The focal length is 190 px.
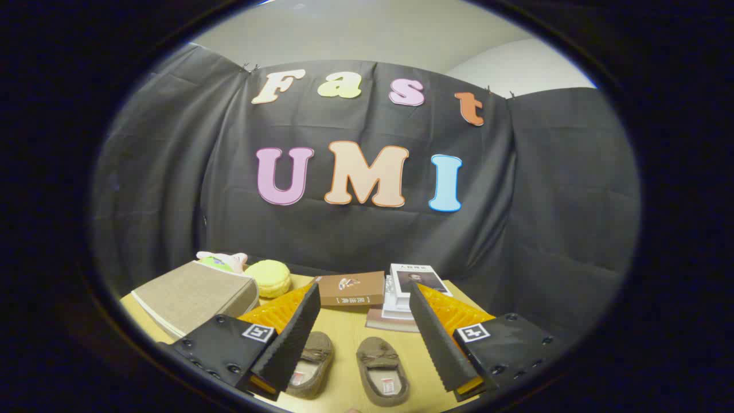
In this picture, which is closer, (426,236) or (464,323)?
(464,323)

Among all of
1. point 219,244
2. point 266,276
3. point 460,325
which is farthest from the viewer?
point 219,244

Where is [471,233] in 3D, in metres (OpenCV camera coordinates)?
(0.515, 0.115, 0.874)

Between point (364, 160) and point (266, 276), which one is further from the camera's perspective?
point (364, 160)

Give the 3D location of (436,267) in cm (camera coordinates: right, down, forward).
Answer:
(33.1, 31.3, 89.0)

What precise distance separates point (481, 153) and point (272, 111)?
1.16 m

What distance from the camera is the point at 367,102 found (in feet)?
2.58

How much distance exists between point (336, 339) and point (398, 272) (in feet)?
1.05

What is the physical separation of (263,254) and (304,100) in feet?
3.10

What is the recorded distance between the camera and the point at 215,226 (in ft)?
2.40

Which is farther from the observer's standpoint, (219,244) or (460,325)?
(219,244)

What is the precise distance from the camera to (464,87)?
2.642ft

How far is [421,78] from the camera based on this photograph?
0.79m

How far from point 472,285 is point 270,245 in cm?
115.8

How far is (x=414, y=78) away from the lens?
30.83 inches

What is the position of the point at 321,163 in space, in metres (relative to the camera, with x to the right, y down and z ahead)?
(-0.231, -0.265, 0.809)

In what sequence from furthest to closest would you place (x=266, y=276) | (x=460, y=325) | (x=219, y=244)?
(x=219, y=244)
(x=266, y=276)
(x=460, y=325)

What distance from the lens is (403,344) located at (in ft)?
1.12

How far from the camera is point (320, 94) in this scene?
30.10 inches

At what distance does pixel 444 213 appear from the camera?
0.88 metres

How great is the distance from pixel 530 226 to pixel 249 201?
1.46m

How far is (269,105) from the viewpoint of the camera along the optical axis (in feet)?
2.44

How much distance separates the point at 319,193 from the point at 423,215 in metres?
0.50
